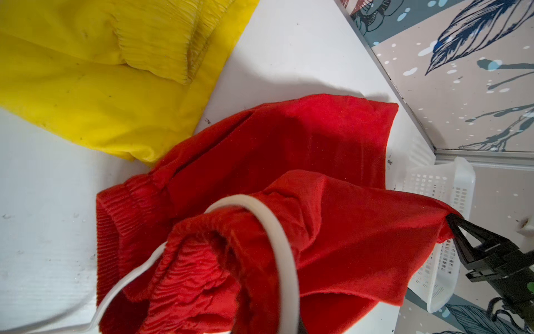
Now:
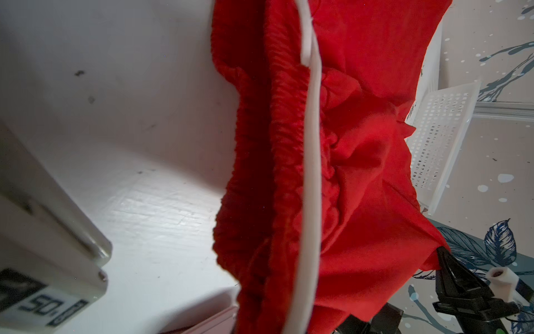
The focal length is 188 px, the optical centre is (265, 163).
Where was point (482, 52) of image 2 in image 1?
[464, 115]
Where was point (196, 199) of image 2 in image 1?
out of view
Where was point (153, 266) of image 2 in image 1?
out of view
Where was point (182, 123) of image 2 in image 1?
out of view
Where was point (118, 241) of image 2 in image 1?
out of view
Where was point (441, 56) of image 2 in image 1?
[423, 120]
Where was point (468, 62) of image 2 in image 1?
[454, 122]
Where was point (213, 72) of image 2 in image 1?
out of view
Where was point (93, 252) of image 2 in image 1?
out of view
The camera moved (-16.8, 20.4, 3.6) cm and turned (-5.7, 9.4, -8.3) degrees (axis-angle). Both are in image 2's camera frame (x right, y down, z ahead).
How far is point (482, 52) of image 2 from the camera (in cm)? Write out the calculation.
Same point in image 1: (464, 115)
Lens distortion: small, but non-square pixels can throw off triangulation
Estimated depth: about 55.4 cm
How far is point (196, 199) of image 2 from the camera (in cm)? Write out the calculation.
Same point in image 1: out of view, so can't triangulate
Estimated depth: about 14.7 cm
